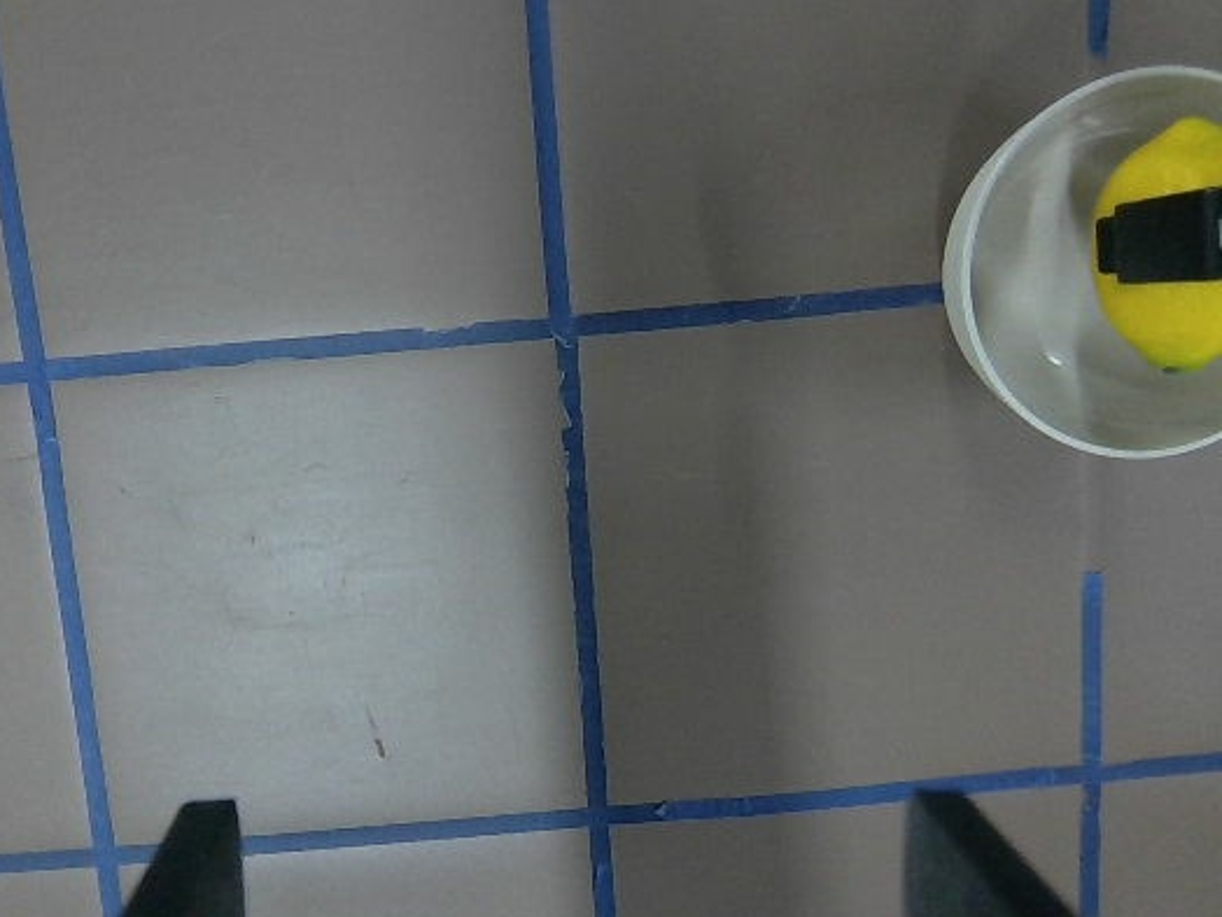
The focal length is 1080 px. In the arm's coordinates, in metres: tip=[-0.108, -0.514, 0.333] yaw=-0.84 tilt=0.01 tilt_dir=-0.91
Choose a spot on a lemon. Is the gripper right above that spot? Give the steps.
Lemon: pixel (1171, 318)
Going straight down, the gripper lands at: (504, 470)
Gap right in the image ≈ 0.255 m
Gap up in the image ≈ 0.066 m
Image right, in the arm's axes = (cos(yaw), sin(yaw)) = (cos(-0.84), sin(-0.84)) = (0.667, -0.745)
Image up, in the arm's axes = (-sin(yaw), cos(yaw)) = (0.745, 0.667)
Move = gap right · image right + gap up · image up = 0.255 · (0.667, -0.745) + 0.066 · (0.745, 0.667) = (0.219, -0.146) m
Target = tip + move = (-0.108, -0.514) + (0.219, -0.146) = (0.111, -0.660) m
Length of the move = √(0.219² + (-0.146)²) = 0.263 m
Lined up (within 0.02 m)? 0.263 ≥ 0.02, so no
